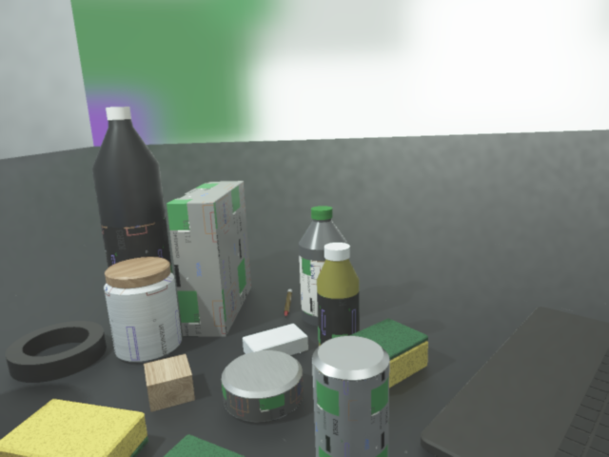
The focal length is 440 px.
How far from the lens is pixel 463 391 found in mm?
452

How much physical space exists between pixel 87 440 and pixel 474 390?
36.8cm

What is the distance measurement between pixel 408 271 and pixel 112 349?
20.17 inches

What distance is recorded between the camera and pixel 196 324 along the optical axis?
606 mm

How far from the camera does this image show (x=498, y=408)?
0.424 meters

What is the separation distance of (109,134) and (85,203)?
1186 millimetres

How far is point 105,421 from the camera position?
39.9 centimetres

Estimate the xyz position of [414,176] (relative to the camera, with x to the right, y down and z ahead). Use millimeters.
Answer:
(483, -228, 1940)

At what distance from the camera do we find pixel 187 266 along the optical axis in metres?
0.585

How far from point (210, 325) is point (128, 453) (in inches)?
8.98

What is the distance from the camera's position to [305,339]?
558 mm

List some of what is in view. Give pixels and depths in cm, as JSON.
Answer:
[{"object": "block", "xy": [168, 383], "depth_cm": 46.0}, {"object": "box", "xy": [210, 256], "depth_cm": 57.9}, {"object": "bottle", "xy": [129, 193], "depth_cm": 58.4}]

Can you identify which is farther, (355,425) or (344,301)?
(344,301)

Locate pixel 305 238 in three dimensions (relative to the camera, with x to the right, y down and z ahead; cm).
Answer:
(0.2, 1.4, 61.4)

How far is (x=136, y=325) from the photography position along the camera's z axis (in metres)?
0.532

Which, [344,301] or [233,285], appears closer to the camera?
[344,301]

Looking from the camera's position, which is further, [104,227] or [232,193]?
[232,193]

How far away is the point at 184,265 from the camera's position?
0.585 m
